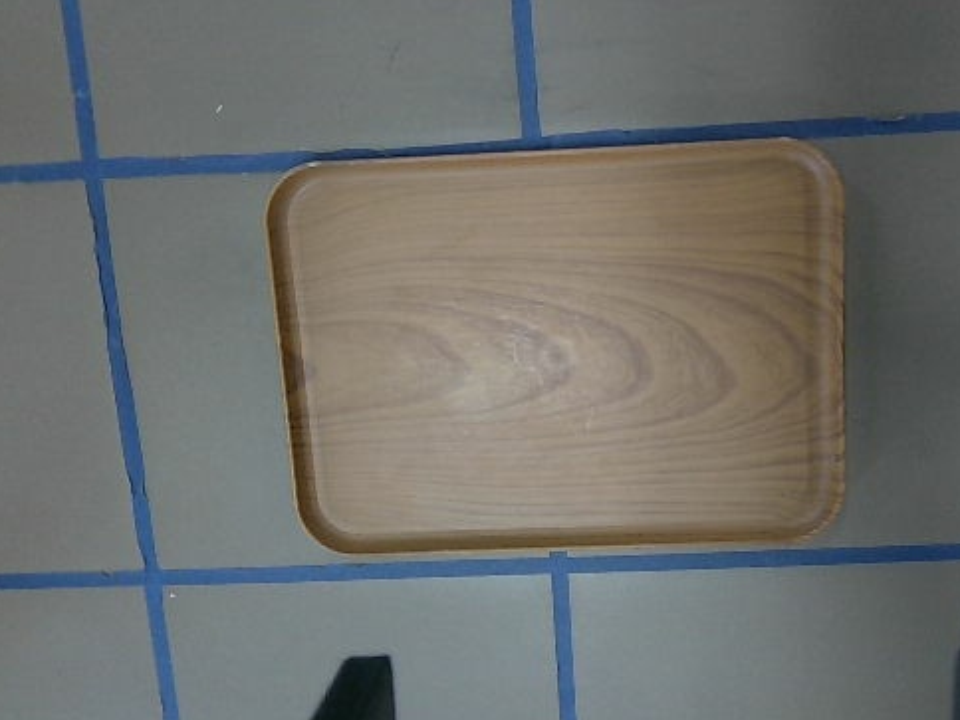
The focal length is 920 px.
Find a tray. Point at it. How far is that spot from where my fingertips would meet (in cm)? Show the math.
Where the fingertips would meet: at (667, 676), depth ≈ 16.0 cm
Tray: at (550, 344), depth ≈ 51.4 cm
Ahead = object depth - fingertip depth = 51.4 - 16.0 = 35.4 cm
Right of the fingertips ≈ -3.8 cm
Down from the fingertips ≈ -5.9 cm
Total distance = √(ahead² + right² + down²) = √(35.4² + (-3.8)² + (-5.9)²) = 36.1 cm
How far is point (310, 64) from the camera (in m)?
0.49
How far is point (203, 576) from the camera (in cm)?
54.8
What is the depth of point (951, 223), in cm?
49.5
